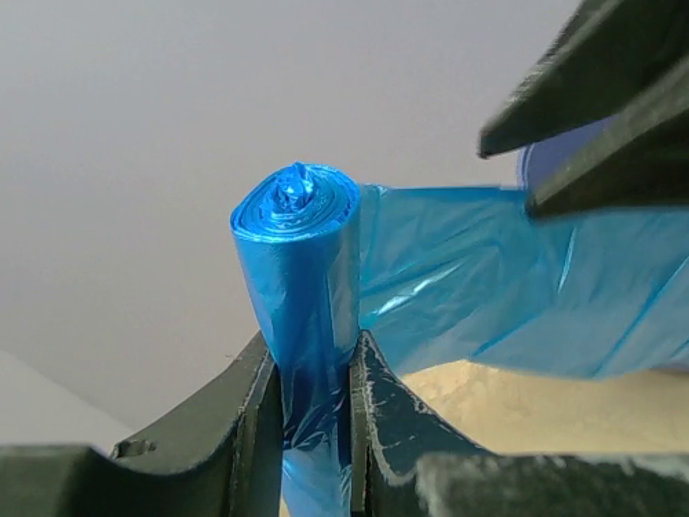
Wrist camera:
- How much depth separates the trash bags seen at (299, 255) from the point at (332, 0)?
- 467 mm
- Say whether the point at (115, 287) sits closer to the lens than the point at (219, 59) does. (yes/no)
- No
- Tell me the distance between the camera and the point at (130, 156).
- 572 mm
